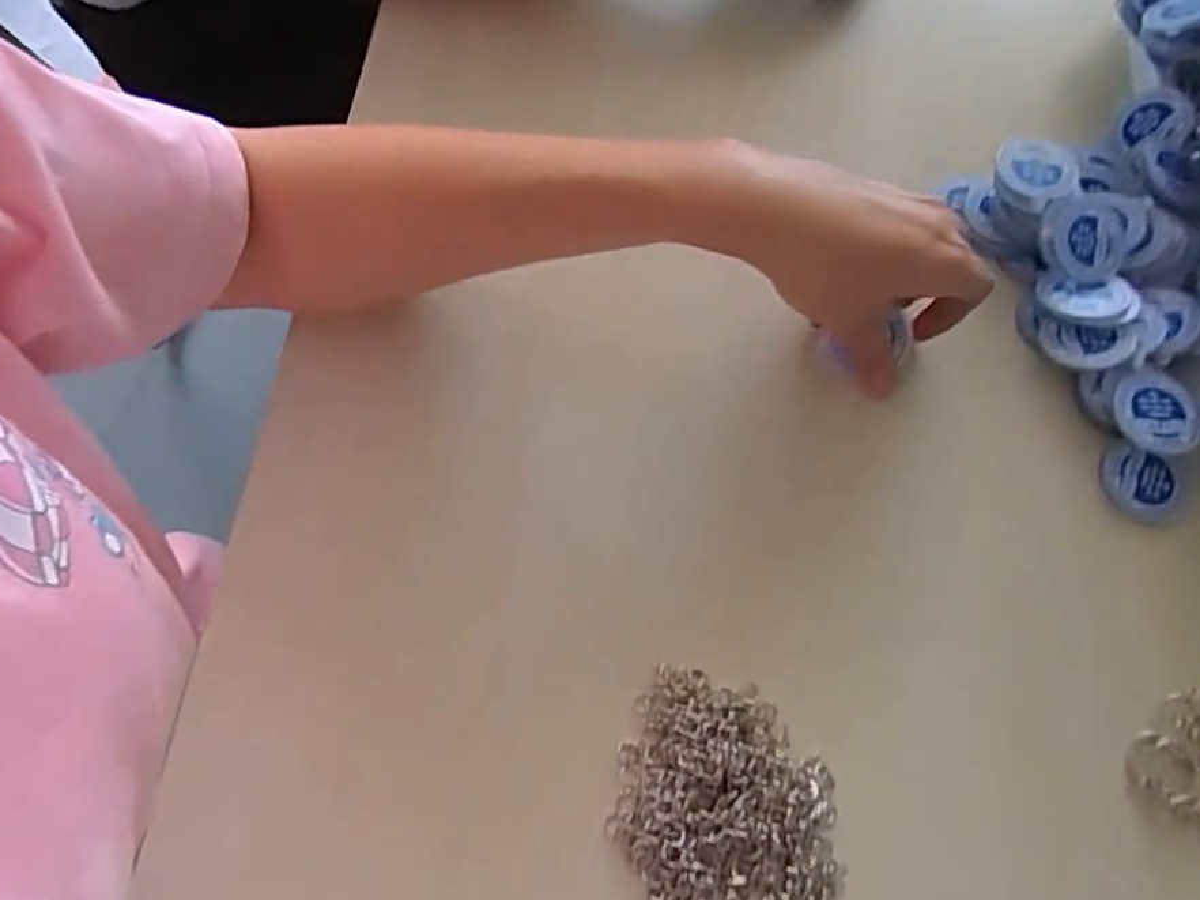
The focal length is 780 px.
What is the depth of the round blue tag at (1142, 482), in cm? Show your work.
Edges: (1099, 482), (1185, 482)
Real span ≈ 3.8 cm
Span in the image = 1185 - 1099 = 86 px
Depth = focal length × real span / span in the image = 780 × 3.8 / 86 = 34.5 cm
